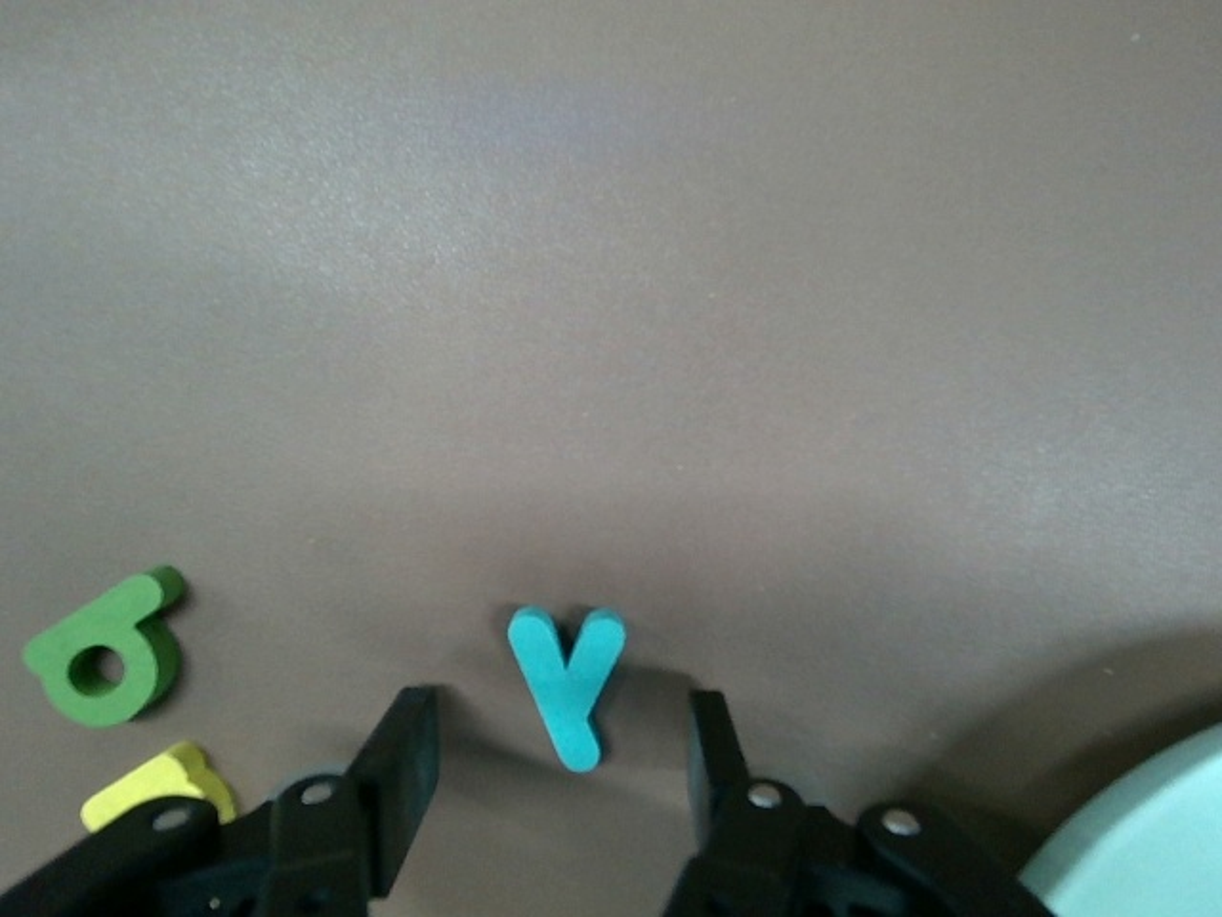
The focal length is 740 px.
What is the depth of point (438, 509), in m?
0.155
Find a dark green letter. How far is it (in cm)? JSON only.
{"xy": [107, 652], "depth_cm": 15.6}
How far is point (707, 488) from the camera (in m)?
0.156
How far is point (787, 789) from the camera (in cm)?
11.6
